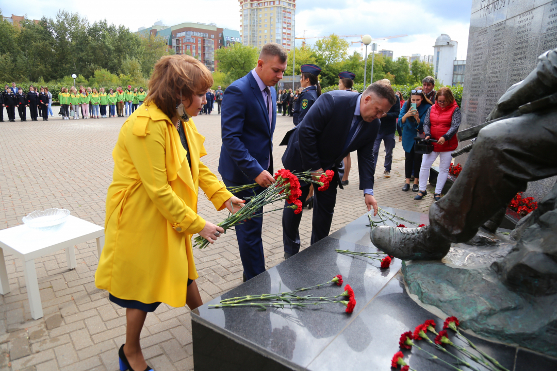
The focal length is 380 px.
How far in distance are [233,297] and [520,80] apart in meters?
5.68

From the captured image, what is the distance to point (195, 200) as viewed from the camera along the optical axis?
7.83ft

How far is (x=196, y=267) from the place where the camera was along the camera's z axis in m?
4.11

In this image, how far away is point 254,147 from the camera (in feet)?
11.0

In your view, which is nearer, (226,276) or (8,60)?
(226,276)

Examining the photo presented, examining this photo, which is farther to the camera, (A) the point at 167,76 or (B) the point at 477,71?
(B) the point at 477,71

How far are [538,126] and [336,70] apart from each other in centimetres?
5251

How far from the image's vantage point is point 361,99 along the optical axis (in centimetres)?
349

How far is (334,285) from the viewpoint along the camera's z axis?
2562 millimetres

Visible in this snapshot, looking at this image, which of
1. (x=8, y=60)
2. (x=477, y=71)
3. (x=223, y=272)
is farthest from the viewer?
(x=8, y=60)

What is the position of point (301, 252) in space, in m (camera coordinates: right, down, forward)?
(0.20, 0.56, 3.13)

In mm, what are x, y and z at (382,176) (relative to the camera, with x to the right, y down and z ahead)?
(2440, -200, 8805)

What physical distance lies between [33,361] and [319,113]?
298 centimetres

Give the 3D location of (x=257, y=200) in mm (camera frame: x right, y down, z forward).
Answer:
(-155, 110, 2711)

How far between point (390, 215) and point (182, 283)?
7.93 ft

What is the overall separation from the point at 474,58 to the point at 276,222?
212 inches

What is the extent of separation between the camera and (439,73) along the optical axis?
188 feet

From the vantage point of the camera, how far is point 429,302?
7.56 feet

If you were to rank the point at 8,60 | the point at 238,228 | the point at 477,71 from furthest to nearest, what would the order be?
1. the point at 8,60
2. the point at 477,71
3. the point at 238,228

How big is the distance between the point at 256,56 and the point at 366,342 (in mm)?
55067

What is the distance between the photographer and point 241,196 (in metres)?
3.37

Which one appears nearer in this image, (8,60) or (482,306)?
(482,306)

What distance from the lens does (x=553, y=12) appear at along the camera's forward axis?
198 inches
